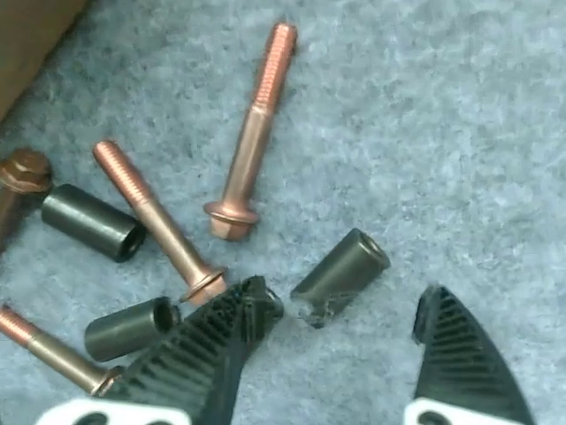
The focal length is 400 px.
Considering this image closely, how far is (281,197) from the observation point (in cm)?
15.1

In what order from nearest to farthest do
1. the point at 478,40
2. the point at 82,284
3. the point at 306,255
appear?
the point at 478,40 < the point at 306,255 < the point at 82,284

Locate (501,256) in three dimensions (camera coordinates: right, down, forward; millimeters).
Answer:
(73, 15, 140)

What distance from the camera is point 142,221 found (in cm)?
15.5

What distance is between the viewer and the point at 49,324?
182 millimetres

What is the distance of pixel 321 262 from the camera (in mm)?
144

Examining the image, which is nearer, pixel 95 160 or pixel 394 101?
pixel 394 101

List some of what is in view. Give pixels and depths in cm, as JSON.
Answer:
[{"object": "sleeve", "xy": [341, 276], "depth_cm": 13.7}]

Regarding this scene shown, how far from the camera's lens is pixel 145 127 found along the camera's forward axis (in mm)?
156

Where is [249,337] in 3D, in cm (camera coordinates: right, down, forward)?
(-1.2, 3.6, 11.3)

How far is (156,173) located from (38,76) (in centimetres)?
6.2

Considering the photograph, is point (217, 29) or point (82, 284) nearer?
point (217, 29)

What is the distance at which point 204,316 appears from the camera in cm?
10.6

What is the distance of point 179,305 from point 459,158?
0.405 feet

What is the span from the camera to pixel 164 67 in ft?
0.491

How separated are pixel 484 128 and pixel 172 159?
4.45 inches

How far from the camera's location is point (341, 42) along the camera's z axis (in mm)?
136

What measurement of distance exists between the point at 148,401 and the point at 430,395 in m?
0.056
